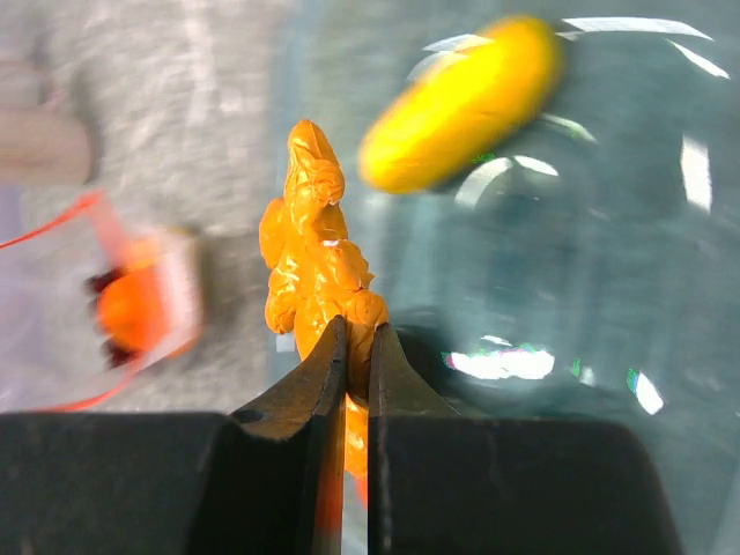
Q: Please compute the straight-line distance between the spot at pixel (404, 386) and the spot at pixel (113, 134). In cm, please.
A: The estimated distance from the spot at pixel (113, 134) to the spot at pixel (404, 386) is 54.5 centimeters.
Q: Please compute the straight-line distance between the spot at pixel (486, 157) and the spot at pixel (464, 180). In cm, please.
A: The estimated distance from the spot at pixel (464, 180) to the spot at pixel (486, 157) is 1.9 centimeters.
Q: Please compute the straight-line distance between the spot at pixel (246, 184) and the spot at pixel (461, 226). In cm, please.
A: The estimated distance from the spot at pixel (461, 226) to the spot at pixel (246, 184) is 20.4 centimeters.
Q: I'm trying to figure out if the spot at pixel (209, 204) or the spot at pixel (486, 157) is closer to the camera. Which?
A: Of the spot at pixel (209, 204) and the spot at pixel (486, 157), the one in front from the camera's view is the spot at pixel (486, 157).
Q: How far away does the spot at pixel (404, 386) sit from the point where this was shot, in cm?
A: In camera coordinates, the spot at pixel (404, 386) has a depth of 9.0 centimeters.
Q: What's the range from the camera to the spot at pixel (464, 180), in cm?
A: The scene depth at the spot at pixel (464, 180) is 28.6 centimeters.
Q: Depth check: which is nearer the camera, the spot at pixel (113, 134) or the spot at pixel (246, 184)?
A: Comparing how far the spot at pixel (113, 134) and the spot at pixel (246, 184) are from the camera, the nearer is the spot at pixel (246, 184).
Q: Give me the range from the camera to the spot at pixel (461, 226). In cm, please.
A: As far as I can tell, the spot at pixel (461, 226) is 29.2 centimeters from the camera.
